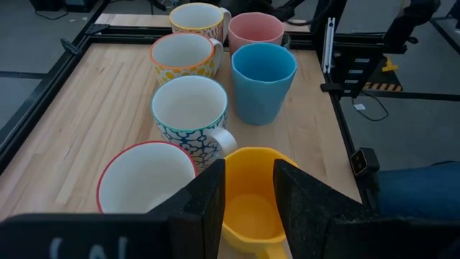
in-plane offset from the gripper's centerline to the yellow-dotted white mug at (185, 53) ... Left 79 millimeters, up 47 millimeters.
